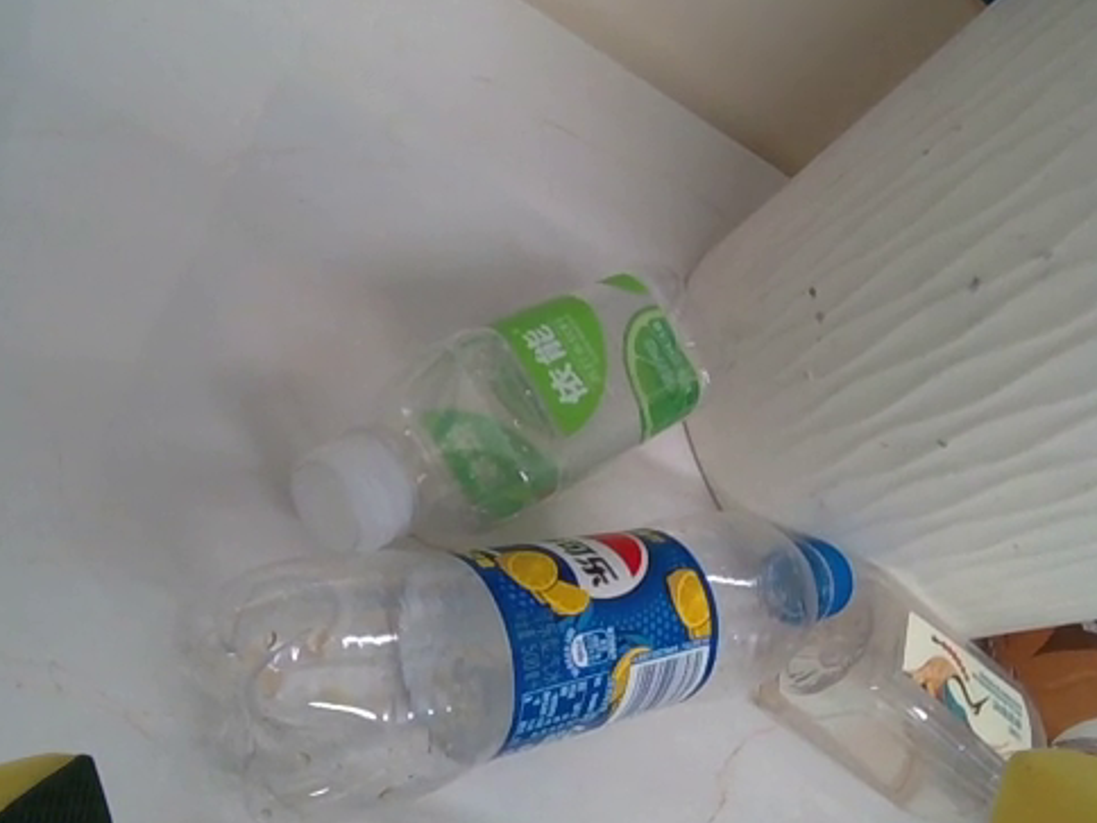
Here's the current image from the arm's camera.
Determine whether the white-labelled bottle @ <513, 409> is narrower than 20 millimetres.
No.
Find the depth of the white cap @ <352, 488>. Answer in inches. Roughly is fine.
That's 9 inches.
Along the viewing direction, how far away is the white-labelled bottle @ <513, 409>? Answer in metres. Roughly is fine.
Around 0.25 metres.
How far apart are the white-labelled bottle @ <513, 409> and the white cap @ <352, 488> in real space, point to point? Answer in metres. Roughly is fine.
~0.05 metres
